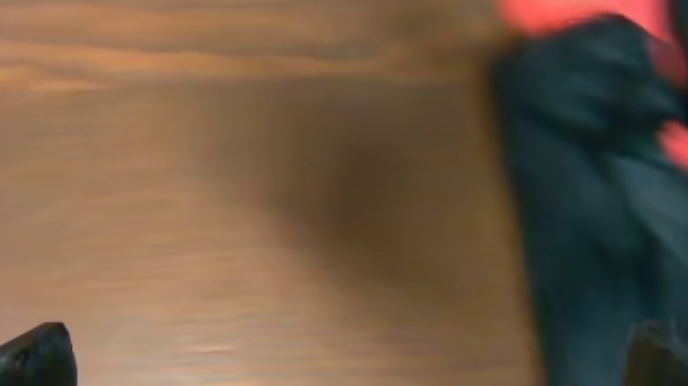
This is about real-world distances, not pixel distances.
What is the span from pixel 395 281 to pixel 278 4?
163mm

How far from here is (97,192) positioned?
0.271m

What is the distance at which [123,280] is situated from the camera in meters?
0.262

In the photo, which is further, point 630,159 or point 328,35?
point 328,35

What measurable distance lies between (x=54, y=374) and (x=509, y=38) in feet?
0.946

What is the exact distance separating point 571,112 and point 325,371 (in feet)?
0.577

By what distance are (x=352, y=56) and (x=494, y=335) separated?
0.527 feet

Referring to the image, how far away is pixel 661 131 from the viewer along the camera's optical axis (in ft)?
0.919

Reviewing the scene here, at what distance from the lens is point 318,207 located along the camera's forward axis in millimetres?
279

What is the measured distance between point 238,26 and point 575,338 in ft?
0.758

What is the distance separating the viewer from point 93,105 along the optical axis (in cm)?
28.1

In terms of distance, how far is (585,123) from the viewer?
0.281 meters

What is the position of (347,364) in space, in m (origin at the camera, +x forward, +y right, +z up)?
(0.263, 0.002, -0.079)

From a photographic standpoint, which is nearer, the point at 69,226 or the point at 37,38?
the point at 69,226

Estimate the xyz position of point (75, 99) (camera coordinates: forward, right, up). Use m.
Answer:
(0.281, -0.137, 0.048)

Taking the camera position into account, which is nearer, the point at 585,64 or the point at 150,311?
the point at 150,311

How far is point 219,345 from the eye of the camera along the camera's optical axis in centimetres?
25.9

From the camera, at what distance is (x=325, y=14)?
307 millimetres

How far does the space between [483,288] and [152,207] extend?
0.166m

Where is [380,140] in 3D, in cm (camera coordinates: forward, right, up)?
(29.1, 1.9, 2.8)

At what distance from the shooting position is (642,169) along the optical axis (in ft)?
0.908
